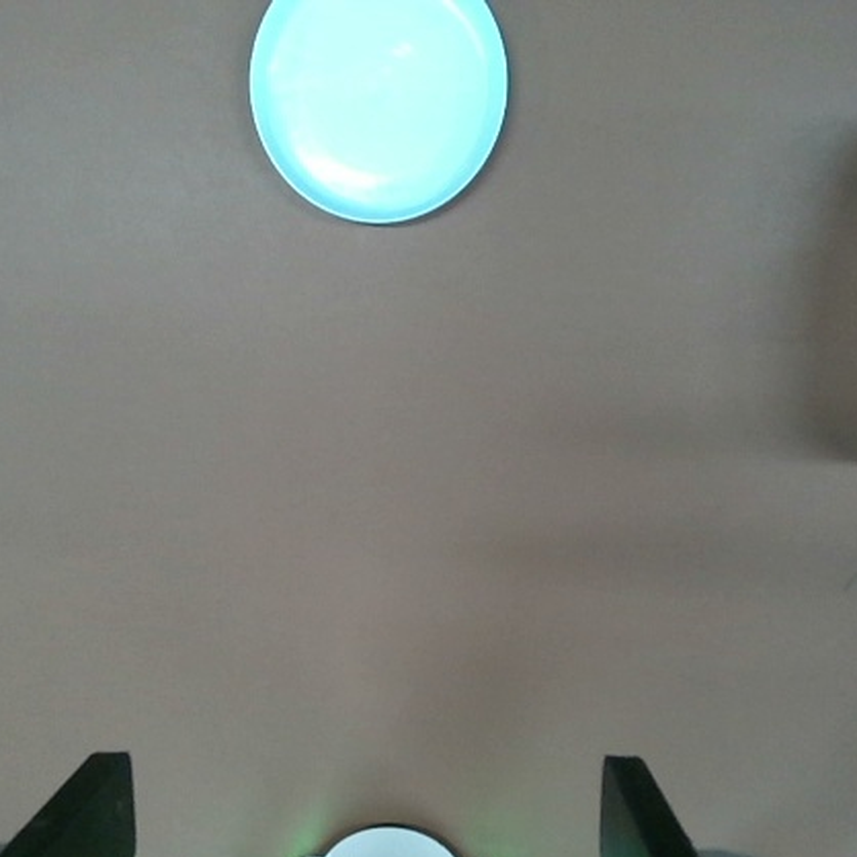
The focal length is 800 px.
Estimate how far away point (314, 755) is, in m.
0.733
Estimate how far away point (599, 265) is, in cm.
60.9
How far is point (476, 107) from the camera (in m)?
0.573
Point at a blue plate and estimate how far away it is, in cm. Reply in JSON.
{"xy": [376, 93], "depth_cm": 57.6}
